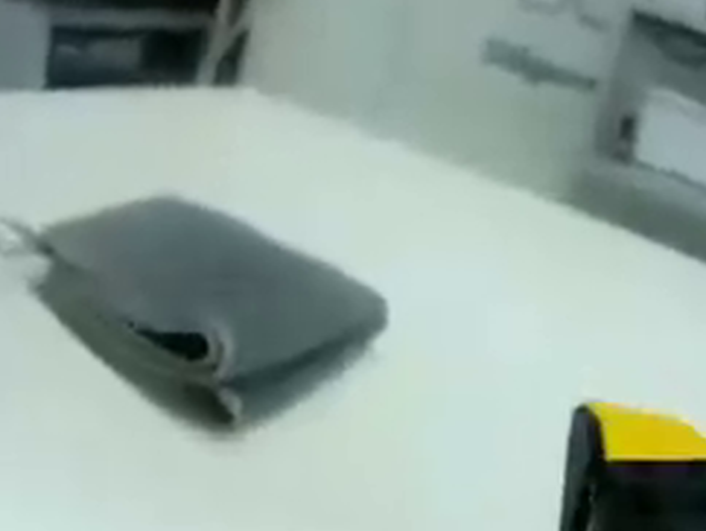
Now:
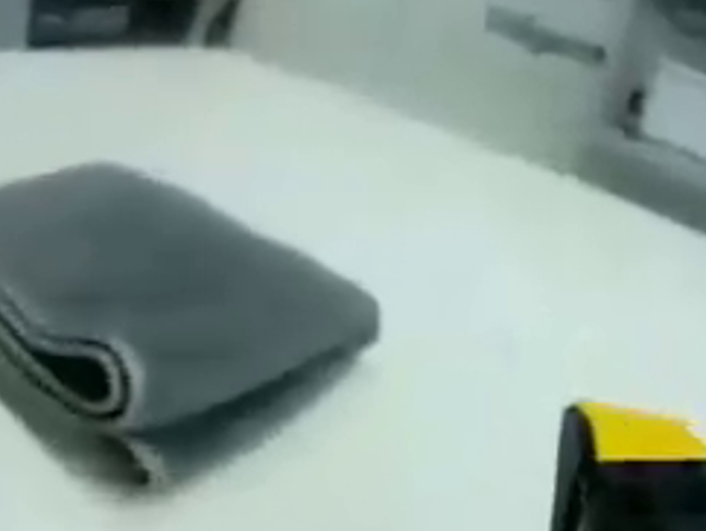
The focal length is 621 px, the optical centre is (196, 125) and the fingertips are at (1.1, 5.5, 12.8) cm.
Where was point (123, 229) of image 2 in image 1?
[194, 242]
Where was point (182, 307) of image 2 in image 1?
[247, 301]
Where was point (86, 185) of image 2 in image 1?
[161, 211]
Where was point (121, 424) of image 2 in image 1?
[215, 376]
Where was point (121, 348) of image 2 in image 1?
[217, 326]
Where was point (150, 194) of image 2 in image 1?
[209, 217]
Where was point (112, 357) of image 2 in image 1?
[210, 332]
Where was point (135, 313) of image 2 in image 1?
[211, 304]
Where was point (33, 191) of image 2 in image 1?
[124, 216]
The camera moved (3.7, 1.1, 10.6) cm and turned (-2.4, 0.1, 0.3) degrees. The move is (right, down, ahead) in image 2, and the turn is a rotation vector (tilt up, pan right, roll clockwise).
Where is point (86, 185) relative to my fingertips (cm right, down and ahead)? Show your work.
Match in image 1: (161, 211)
Lens distortion: small
Corrected for the turn = (161, 211) rotated by (2.4, -0.1, -0.3) degrees = (160, 185)
Shift in x = 160 - 86 = 74 px
Pixels from centre = 160 - 196 = -36 px
Depth = (focal length * move right - pixels from centre * move ahead) / shift = (621 * 3.7 - (-36) * 10.6) / 74 = (2297.7 - (-381.6)) / 74 = 2679.3 / 74 = 36.2 cm
Right of the camera = (x - centre x) * depth / focal length = (86 - 196) * 36.2 / 621 = -6.4 cm
Down from the camera = (y - centre y) * depth / focal length = (185 - 125) * 36.2 / 621 = 3.5 cm
Offset = (right, down, depth) - fingertips = (-6.4, 3.5, 36.2) - (1.1, 5.5, 12.8) = (-7.5, -2.0, 23.4) cm
Between the fingers? no
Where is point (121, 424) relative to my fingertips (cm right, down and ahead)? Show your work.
Match in image 1: (215, 376)
Lens distortion: too large to triangulate
Estimated depth ~ 19.6 cm
Right of the camera ~ -2.6 cm
Down from the camera ~ 10.3 cm
Offset = (right, down, depth) - fingertips = (-2.6, 10.3, 19.6) - (1.1, 5.5, 12.8) = (-3.7, 4.8, 6.8) cm
Between the fingers? no
